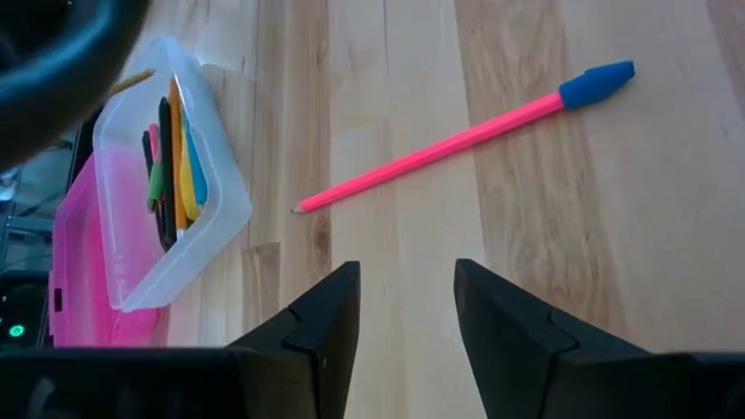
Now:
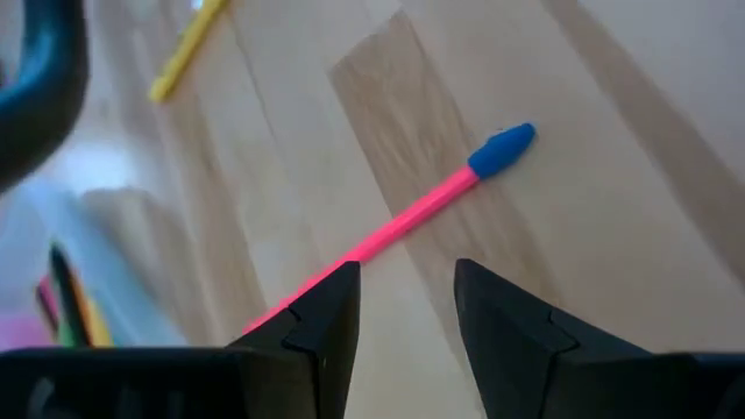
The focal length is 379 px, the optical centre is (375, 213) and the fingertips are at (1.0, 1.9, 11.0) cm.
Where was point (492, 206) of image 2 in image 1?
[568, 135]
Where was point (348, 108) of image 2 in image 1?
[461, 28]
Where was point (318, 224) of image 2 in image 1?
[399, 124]
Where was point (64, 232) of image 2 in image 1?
[178, 91]
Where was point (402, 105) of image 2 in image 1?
[513, 33]
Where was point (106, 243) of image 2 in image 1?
[210, 110]
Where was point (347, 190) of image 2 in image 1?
[436, 99]
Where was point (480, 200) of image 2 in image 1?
[557, 128]
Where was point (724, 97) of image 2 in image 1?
out of view
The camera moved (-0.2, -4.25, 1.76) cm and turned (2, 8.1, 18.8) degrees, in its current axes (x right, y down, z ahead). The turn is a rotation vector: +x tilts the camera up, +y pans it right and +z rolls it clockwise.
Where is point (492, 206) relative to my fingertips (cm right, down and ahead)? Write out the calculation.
Same point in image 1: (568, 135)
Lens distortion: small
With the camera's turn undone = (568, 135) rotated by (-2, -8.1, -18.8) degrees = (474, 106)
Parallax in y = 106 − 206 = -100 px
Pixels from centre = 106 − 213 = -107 px
Depth = (focal length × move down − pixels from centre × move ahead) ÷ parallax = (379 × (-4.25) − (-107) × 1.76) ÷ (-100) = (-1610.75 − (-188.32)) ÷ (-100) = -1422.43 ÷ (-100) = 14.2 cm
Right of the camera = (x − centre x) × depth ÷ focal length = (492 − 375) × 14.2 ÷ 379 = 4.4 cm
Down from the camera = (y − centre y) × depth ÷ focal length = (206 − 213) × 14.2 ÷ 379 = -0.3 cm
From the fingertips = (right, down, depth) − fingertips = (4.4, -0.3, 14.2) − (1.0, 1.9, 11.0) = (3.4, -2.2, 3.2) cm
Between the fingers? no
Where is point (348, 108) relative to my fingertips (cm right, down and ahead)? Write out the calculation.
Same point in image 1: (461, 28)
Lens distortion: small
With the camera's turn undone = (461, 28) rotated by (-2, -8.1, -18.8) degrees = (346, 37)
Parallax in y = 37 − 108 = -71 px
Pixels from centre = 37 − 213 = -176 px
Depth = (focal length × move down − pixels from centre × move ahead) ÷ parallax = (379 × (-4.25) − (-176) × 1.76) ÷ (-71) = (-1610.75 − (-309.76)) ÷ (-71) = -1300.99 ÷ (-71) = 18.3 cm
Right of the camera = (x − centre x) × depth ÷ focal length = (348 − 375) × 18.3 ÷ 379 = -1.3 cm
Down from the camera = (y − centre y) × depth ÷ focal length = (108 − 213) × 18.3 ÷ 379 = -5.1 cm
From the fingertips = (right, down, depth) − fingertips = (-1.3, -5.1, 18.3) − (1.0, 1.9, 11.0) = (-2.3, -7.0, 7.3) cm
Between the fingers? no
